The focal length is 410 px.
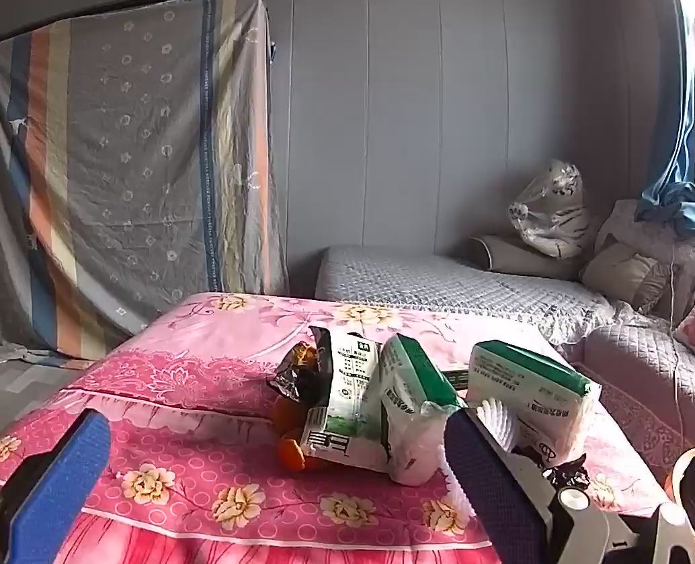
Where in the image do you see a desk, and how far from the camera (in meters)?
[212, 501], 0.287 meters

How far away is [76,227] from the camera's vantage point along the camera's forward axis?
4.905ft

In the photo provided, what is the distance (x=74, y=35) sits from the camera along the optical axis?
4.233 feet

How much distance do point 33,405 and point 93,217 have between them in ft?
2.728

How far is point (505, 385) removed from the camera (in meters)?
0.393

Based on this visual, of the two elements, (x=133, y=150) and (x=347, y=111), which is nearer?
(x=133, y=150)

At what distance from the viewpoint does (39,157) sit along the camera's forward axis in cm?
140.3

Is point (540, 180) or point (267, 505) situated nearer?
point (267, 505)

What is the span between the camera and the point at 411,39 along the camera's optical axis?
6.304ft

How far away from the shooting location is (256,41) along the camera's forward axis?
1418 mm

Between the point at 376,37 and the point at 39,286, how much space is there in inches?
82.67

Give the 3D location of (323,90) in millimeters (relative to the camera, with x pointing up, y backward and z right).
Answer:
(980, -1957, -94)

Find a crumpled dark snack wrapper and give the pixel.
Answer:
(296, 370)

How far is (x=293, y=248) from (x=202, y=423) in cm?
178.2

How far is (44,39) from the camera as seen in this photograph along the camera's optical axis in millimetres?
1268

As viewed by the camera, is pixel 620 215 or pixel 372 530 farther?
pixel 620 215

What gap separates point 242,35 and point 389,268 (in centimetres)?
113.1

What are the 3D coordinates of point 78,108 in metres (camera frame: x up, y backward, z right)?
(0.770, -1.383, -1.119)

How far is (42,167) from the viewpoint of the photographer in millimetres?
1415
